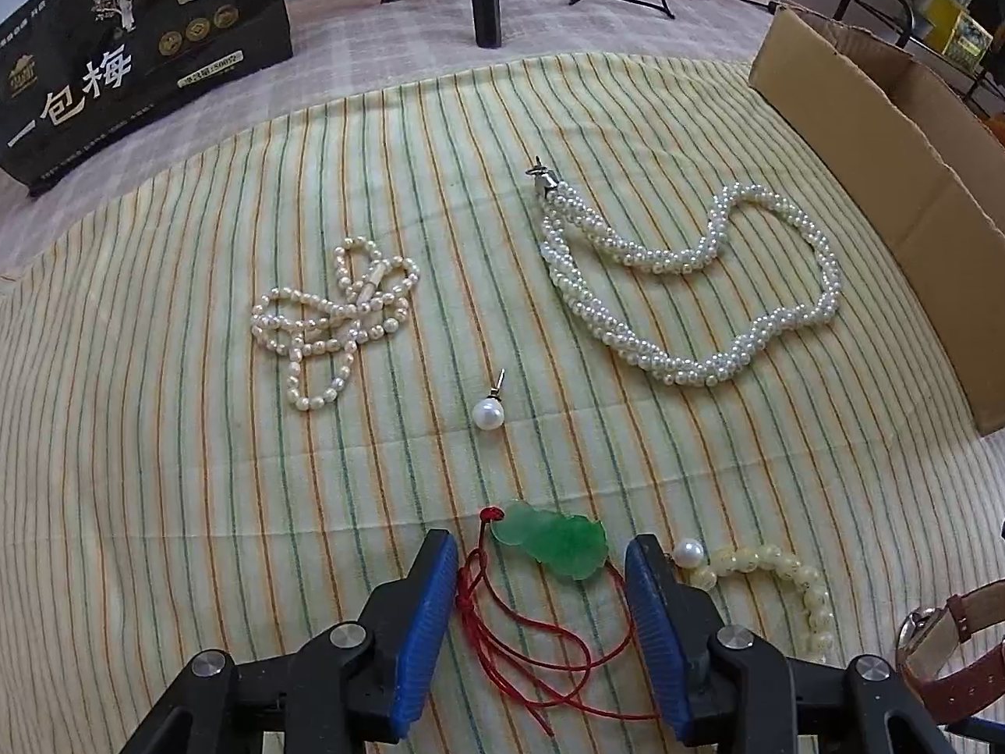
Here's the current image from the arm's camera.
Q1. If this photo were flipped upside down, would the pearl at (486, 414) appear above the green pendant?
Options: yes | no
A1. no

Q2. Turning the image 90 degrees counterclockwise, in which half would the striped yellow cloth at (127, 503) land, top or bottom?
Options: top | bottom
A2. bottom

